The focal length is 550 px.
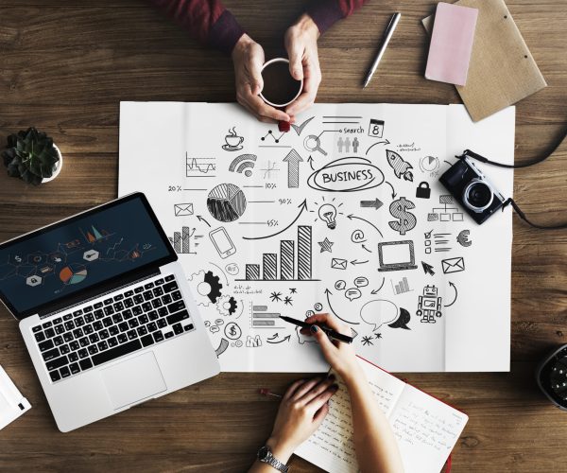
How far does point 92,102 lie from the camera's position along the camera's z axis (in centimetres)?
110

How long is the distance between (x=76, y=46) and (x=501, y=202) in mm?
893

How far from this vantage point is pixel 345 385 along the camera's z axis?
1.08m

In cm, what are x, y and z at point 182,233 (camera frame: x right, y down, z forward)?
(-20, -1, 109)

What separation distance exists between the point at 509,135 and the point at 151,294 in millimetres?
769

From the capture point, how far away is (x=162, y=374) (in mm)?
1064

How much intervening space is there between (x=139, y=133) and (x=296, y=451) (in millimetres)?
693

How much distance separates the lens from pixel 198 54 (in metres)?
1.09

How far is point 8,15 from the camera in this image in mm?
1090

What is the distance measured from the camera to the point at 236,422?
109 cm

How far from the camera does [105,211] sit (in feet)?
3.50

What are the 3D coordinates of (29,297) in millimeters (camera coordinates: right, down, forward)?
(-487, 117, 1061)

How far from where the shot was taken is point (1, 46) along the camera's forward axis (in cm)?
109

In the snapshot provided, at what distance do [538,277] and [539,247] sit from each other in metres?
0.06

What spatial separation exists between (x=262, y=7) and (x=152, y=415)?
831 mm

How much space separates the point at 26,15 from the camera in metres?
1.09

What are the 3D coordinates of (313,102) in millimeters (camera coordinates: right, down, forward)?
(59, -263, 1088)

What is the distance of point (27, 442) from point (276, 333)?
1.74 ft
